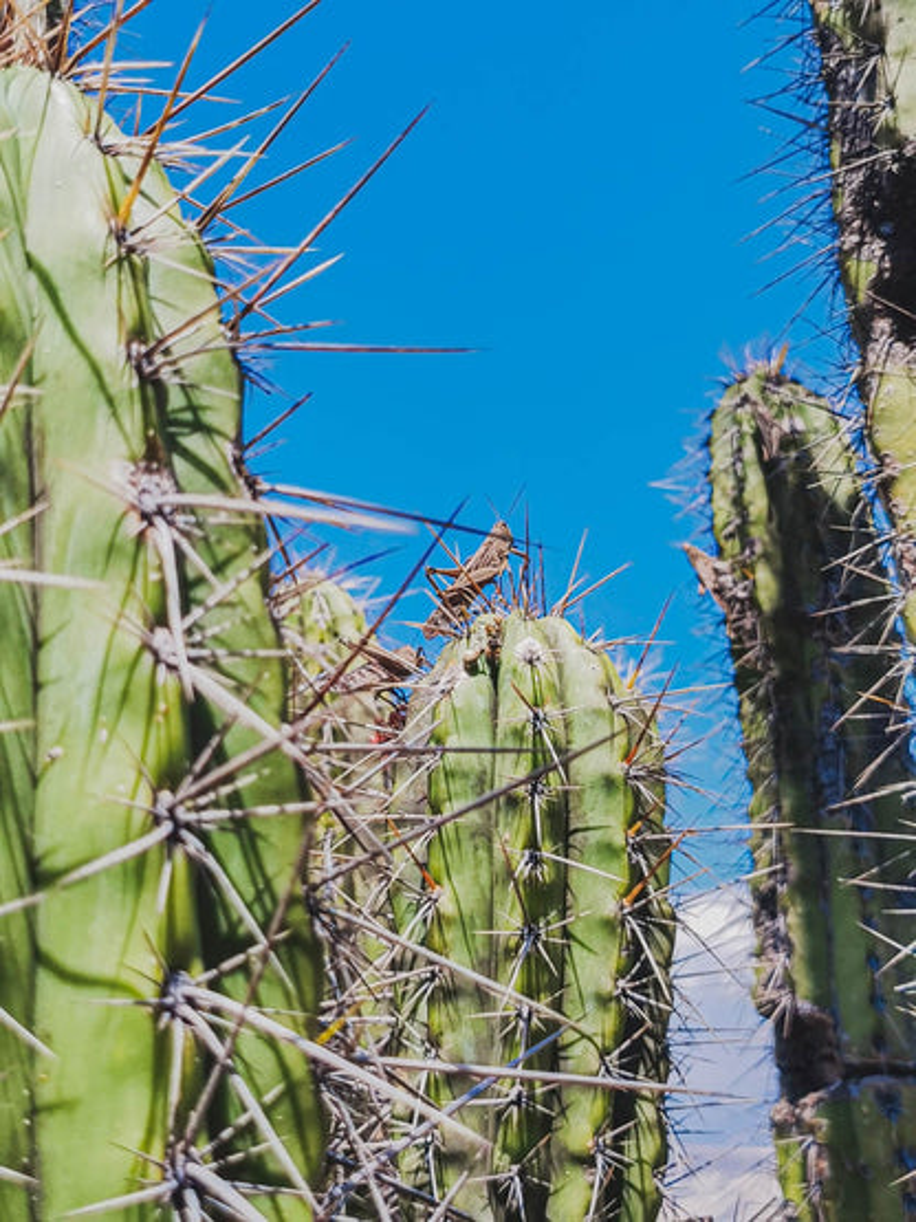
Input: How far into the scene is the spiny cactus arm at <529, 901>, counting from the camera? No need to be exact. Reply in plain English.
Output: Looking through the camera, the spiny cactus arm at <529, 901> is about 41 inches away.
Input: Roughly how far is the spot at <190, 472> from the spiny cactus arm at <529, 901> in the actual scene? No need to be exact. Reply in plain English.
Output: The distance from the spot at <190, 472> to the spiny cactus arm at <529, 901> is 16 inches.
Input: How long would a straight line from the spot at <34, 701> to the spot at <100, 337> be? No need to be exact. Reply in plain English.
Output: The distance of the spot at <34, 701> from the spot at <100, 337> is about 5 inches.
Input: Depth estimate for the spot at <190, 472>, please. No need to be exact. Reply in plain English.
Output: The spot at <190, 472> lies at roughly 28 inches from the camera.
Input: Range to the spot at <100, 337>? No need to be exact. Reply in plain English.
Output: From the viewpoint of this photo, the spot at <100, 337> is 27 inches away.
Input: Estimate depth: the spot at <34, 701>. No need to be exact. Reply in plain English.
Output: The spot at <34, 701> has a depth from the camera of 26 inches.
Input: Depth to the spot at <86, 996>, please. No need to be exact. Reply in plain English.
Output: The depth of the spot at <86, 996> is 25 inches.
